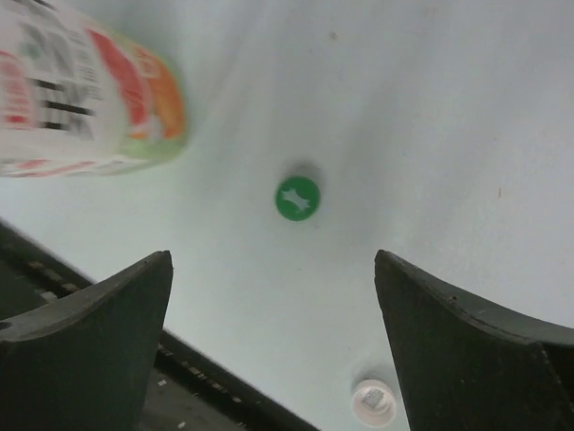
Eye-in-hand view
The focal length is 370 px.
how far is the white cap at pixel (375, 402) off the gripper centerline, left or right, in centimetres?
The lateral offset of the white cap at pixel (375, 402) from the gripper fingertips is 7.3 cm to the right.

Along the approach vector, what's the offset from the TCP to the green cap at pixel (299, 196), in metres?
The forward distance from the fingertips along the gripper's axis to the green cap at pixel (299, 196) is 0.085 m.

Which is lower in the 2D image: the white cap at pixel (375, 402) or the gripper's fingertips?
In the 2D image, the white cap at pixel (375, 402) appears lower than the gripper's fingertips.

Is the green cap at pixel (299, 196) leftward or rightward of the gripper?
For alignment with the green cap at pixel (299, 196), the direction of travel is right.

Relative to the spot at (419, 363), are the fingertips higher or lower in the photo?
The fingertips are higher in the photo.

